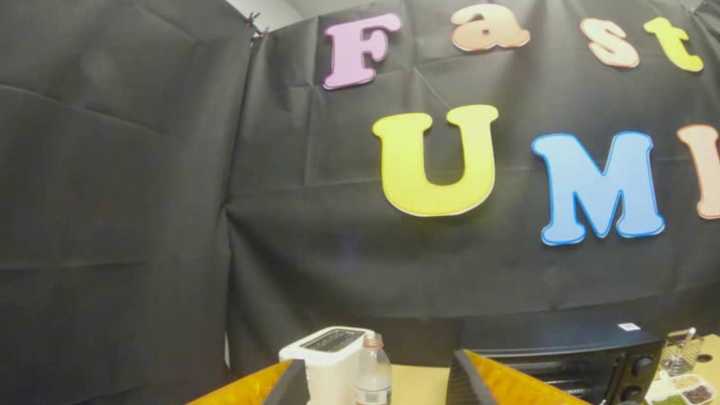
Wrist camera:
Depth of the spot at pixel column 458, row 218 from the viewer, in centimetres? Approximately 80.5 centimetres.
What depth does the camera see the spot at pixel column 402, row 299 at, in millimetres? Approximately 812 millimetres.
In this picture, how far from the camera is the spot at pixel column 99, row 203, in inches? Approximately 24.1 inches.
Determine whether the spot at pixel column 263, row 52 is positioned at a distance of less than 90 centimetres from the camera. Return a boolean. False
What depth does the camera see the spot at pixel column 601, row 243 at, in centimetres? Approximately 64.4 centimetres.
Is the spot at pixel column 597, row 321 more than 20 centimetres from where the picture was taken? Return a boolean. True
